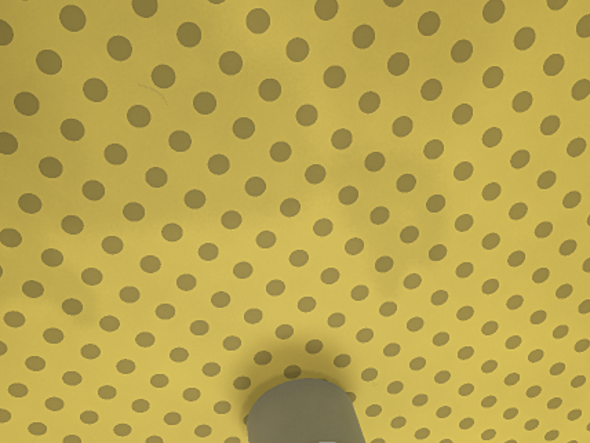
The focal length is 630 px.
What is the Euclidean distance between the surface at 29,250 and the surface at 69,15 in centimetres? A rough figure will do.
My estimate is 8 centimetres.

From the camera, how far is the surface at 69,15 in centimetres? A rough figure will do.
It's about 18 centimetres away.

How far is the surface at 105,227 from where the picture was taken in centimetres? A rough figure will do.
It's about 21 centimetres away.

For this image, determine the depth of the surface at 531,439. Report lengths in centimetres. A rough figure will do.
Depth: 29 centimetres.

Need depth of the surface at 565,79 from the camera. Report lengths in centimetres. A rough figure will do.
Close to 21 centimetres.

Estimate how far from the lens the surface at 237,347 is. Report lengths in centimetres. A rough figure will do.
About 24 centimetres.

Find the depth of the surface at 410,106. Report lengths in centimetres. A rough figure will do.
Close to 21 centimetres.

Say the depth of the surface at 29,250. Report lengths in centimetres. A rough figure will do.
Close to 21 centimetres.

